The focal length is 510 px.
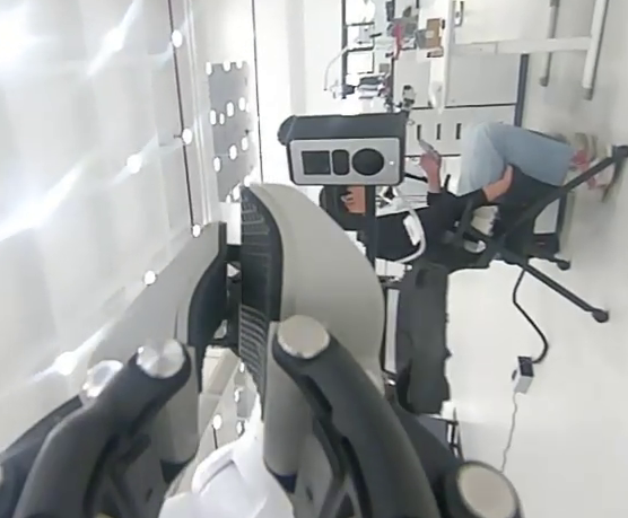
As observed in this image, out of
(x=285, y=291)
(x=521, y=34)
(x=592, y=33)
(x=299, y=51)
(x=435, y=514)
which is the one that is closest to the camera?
(x=435, y=514)

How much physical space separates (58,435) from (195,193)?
759.6cm

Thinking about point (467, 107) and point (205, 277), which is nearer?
point (205, 277)

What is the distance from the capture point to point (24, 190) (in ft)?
15.193

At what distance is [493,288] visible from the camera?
4022 millimetres

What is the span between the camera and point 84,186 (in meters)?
5.379

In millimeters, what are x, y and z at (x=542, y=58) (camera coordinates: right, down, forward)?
(1289, -1186, 3088)

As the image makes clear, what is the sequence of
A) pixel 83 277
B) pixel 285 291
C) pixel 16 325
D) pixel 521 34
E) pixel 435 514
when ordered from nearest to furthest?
pixel 435 514 < pixel 285 291 < pixel 521 34 < pixel 16 325 < pixel 83 277

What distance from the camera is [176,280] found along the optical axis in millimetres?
104

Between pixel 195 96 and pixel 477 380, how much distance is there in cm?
521.8

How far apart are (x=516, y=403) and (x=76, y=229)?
4.481 meters

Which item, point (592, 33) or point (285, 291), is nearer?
point (285, 291)

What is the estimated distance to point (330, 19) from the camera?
6898mm

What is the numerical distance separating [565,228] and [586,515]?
128.2 cm

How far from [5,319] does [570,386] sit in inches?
179.94

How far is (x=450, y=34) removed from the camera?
94.30 inches

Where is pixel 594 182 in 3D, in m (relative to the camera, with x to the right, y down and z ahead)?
(1.175, -0.349, 2.382)

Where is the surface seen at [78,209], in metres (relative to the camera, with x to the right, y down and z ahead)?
(-2.690, -0.572, 5.314)

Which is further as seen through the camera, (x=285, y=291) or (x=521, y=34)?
(x=521, y=34)

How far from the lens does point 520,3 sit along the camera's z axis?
10.941 feet

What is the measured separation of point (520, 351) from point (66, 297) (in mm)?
4358

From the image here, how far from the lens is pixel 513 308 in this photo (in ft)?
11.731

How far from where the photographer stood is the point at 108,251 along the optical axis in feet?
18.960
